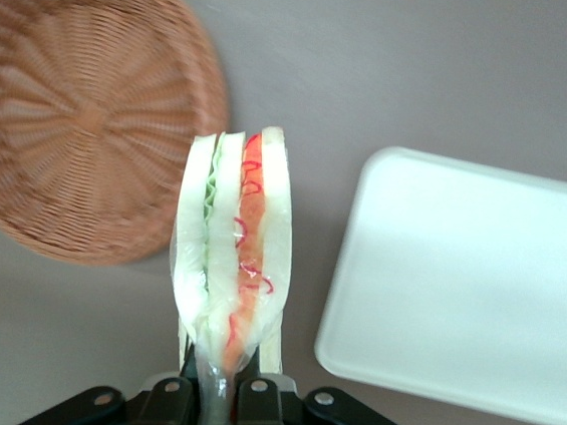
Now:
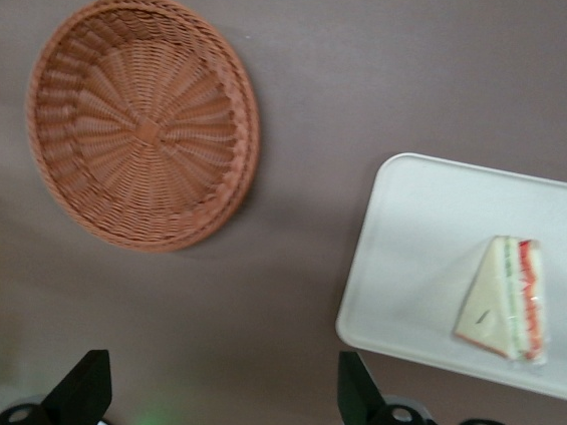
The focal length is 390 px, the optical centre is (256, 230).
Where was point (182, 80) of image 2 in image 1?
[132, 56]
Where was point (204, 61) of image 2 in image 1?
[159, 33]
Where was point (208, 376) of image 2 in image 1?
hidden
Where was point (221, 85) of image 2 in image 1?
[180, 64]
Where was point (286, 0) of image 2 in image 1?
out of view
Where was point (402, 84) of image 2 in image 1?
[393, 69]
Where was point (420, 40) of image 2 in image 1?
[414, 18]
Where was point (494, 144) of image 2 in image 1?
[494, 140]
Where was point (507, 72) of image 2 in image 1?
[510, 58]
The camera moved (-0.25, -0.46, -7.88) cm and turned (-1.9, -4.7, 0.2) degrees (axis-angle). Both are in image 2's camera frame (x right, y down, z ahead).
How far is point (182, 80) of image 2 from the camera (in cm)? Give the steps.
In image 1: (132, 56)
Lens distortion: small
Corrected for the turn = (132, 56) rotated by (1.9, 4.7, -0.2) degrees = (164, 45)
Shift in y = 45 - 80 = -35 px
Pixels from centre = 45 - 230 = -185 px
Depth = (focal length · move down - pixels from centre · move ahead) / shift = (390 · (-0.46) - (-185) · (-7.88)) / (-35) = (-179.4 - 1457.8) / (-35) = -1637.2 / (-35) = 46.8 cm
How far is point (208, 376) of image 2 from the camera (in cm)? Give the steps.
In image 1: hidden, so can't triangulate
Depth by eye ≈ 59.7 cm
